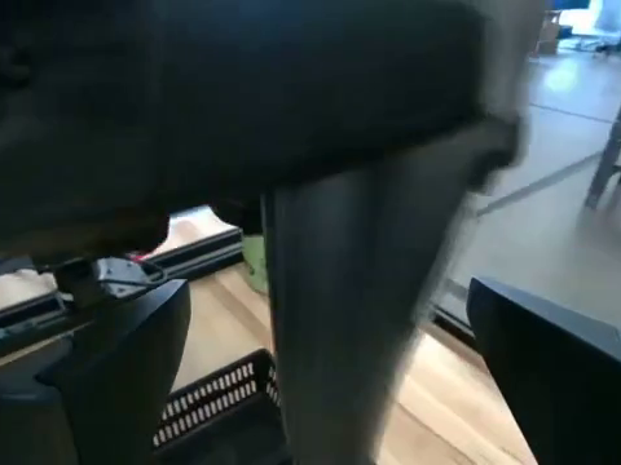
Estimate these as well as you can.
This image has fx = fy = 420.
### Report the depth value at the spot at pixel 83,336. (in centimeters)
7.2 cm

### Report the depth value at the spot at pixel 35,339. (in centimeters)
51.8 cm

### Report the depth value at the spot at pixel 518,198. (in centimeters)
300.6 cm

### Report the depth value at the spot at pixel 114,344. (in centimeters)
7.0 cm

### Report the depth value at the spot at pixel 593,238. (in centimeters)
258.4 cm

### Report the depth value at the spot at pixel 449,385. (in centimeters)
49.8 cm

